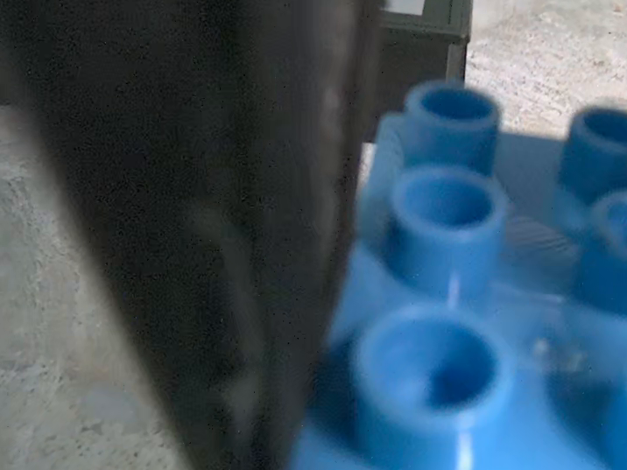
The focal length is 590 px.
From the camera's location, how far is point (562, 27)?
279 millimetres

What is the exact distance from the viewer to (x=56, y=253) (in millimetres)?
197

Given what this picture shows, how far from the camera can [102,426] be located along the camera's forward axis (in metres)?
0.150

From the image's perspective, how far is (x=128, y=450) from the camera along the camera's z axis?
0.472 feet

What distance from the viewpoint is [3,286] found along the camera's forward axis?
0.620 feet

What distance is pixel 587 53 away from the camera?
26.2 centimetres

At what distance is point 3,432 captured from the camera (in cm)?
15.4
